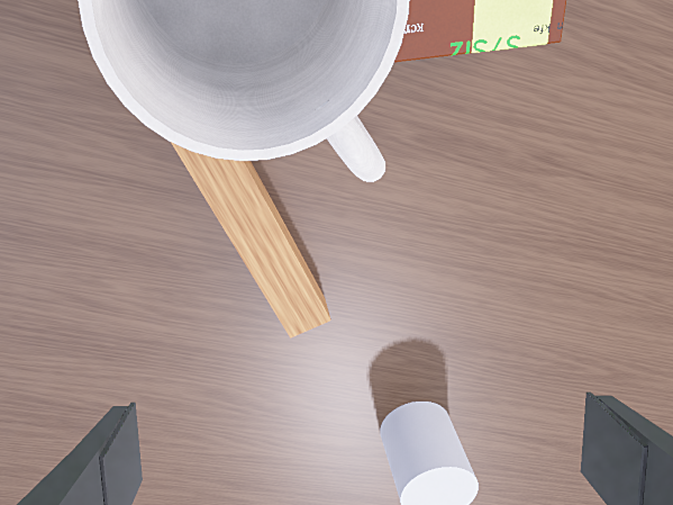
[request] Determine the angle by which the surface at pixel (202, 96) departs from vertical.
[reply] roughly 0 deg
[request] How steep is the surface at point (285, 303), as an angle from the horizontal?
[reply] roughly 0 deg
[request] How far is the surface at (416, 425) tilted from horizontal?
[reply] roughly 90 deg
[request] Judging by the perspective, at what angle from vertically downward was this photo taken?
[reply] roughly 33 deg
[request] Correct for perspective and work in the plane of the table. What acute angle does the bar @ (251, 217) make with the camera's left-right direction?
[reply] roughly 67 deg
